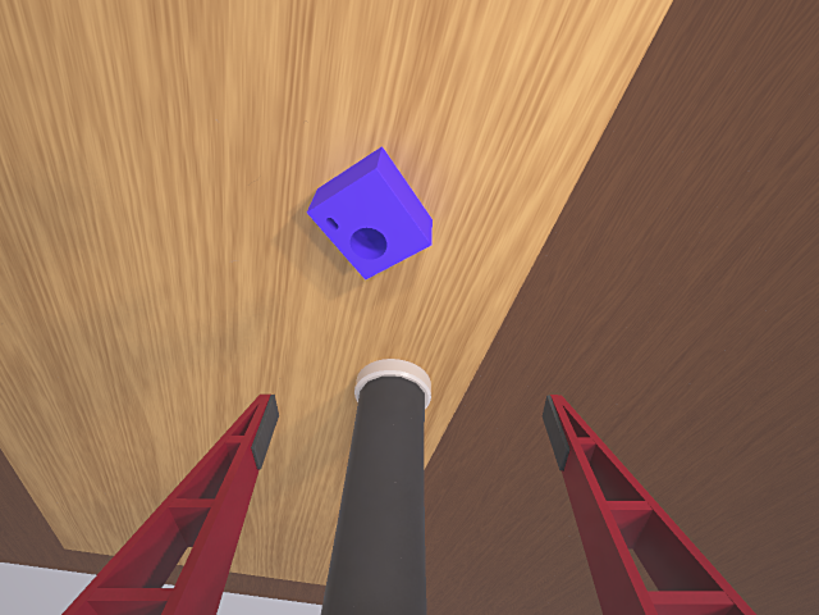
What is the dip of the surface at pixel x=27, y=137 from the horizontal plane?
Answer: 0°.
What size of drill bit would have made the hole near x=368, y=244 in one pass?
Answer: 3.0 cm.
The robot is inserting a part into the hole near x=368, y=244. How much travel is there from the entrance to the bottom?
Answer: 3.0 cm.
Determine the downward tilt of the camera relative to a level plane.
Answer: 50°.
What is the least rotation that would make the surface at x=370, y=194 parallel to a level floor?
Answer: 0°.
